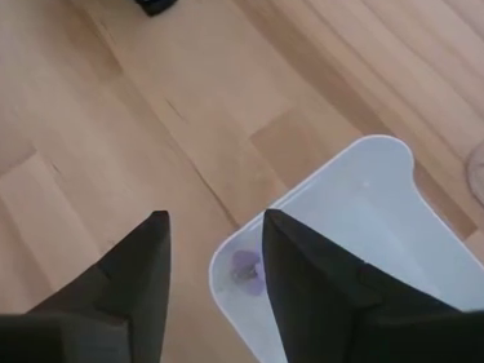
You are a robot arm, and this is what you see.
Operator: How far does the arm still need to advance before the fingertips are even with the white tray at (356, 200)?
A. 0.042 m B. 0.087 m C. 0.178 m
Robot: C
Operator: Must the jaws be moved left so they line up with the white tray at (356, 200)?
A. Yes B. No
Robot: B
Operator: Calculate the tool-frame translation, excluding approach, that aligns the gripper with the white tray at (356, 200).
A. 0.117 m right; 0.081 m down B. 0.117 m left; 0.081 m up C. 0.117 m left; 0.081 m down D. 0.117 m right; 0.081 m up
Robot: A
